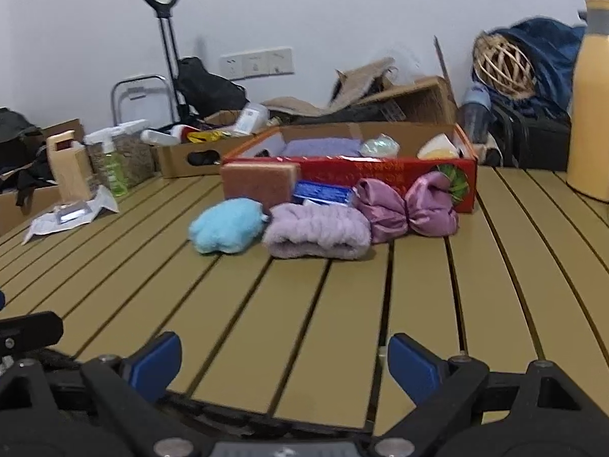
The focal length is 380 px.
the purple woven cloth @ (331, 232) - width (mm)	53
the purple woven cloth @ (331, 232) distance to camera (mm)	350
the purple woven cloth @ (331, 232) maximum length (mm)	101
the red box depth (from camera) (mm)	419
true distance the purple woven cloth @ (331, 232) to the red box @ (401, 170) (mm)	139
